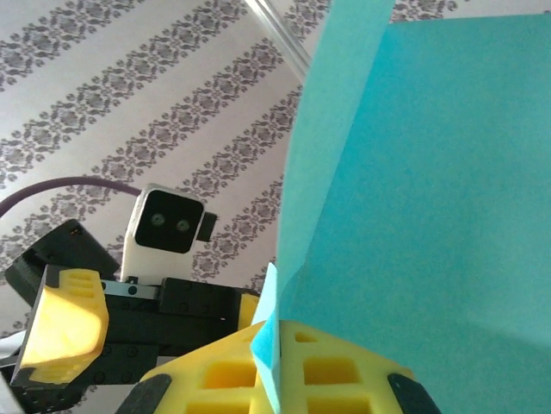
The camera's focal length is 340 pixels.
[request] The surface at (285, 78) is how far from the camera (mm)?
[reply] 819 millimeters
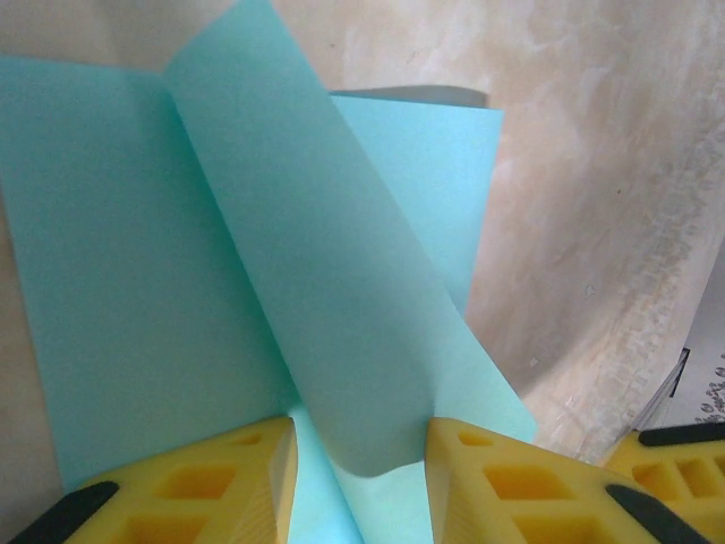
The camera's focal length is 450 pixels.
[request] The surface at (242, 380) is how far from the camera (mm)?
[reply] 81 millimeters
